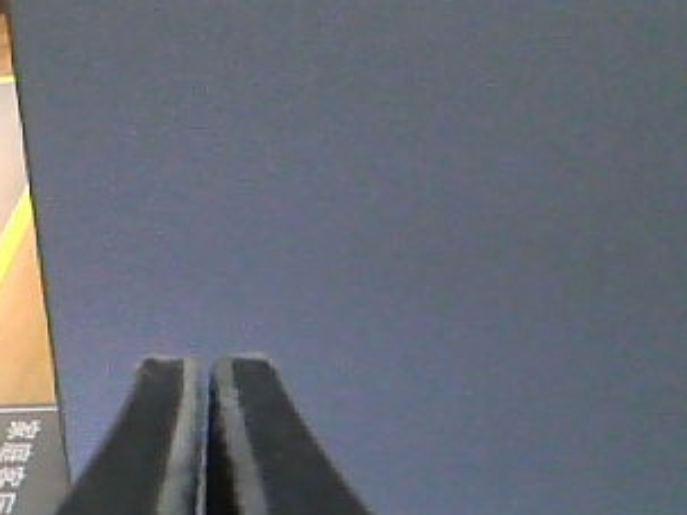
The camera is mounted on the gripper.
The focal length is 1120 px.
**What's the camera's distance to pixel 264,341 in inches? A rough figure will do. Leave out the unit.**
22

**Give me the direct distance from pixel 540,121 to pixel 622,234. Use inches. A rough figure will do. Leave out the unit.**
3

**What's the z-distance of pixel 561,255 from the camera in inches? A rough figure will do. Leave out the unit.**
21

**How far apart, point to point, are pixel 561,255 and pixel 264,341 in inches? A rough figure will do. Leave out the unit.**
6

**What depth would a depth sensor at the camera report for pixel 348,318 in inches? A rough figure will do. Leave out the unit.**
22

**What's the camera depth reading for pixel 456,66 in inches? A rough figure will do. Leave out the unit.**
19

